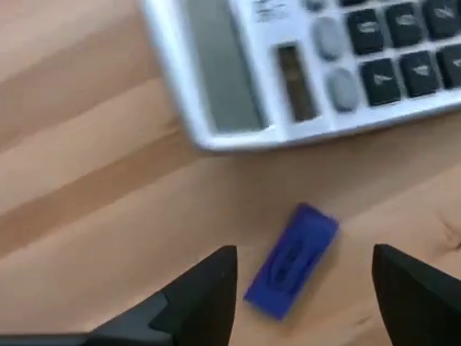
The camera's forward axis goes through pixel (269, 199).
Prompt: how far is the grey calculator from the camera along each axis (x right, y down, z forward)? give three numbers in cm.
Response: (2.1, -5.2, 13.6)

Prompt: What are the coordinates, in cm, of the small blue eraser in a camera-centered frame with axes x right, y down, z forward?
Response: (0.7, 2.8, 15.4)

